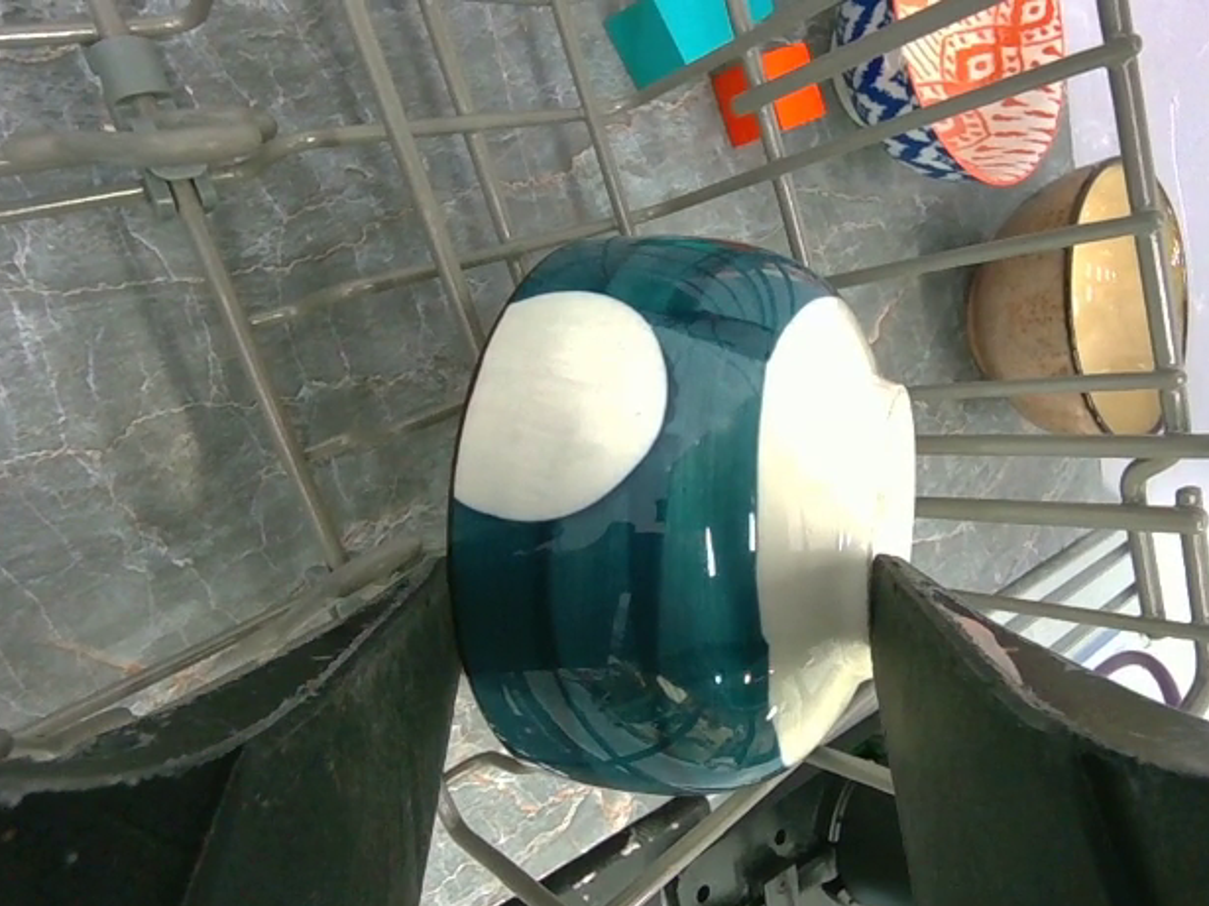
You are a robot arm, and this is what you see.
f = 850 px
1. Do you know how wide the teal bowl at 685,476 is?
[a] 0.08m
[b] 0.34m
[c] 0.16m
a
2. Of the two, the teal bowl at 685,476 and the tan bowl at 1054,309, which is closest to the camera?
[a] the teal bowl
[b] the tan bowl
a
